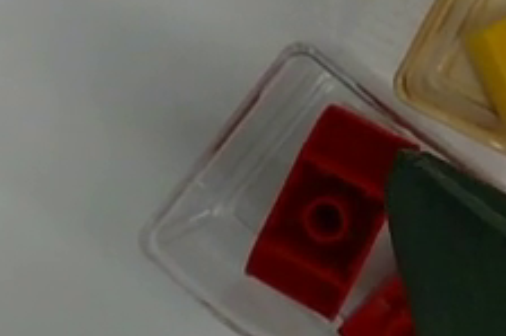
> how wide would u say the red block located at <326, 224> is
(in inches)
Best guess: 1.2 inches.
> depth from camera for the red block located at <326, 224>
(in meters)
0.272 meters or so.
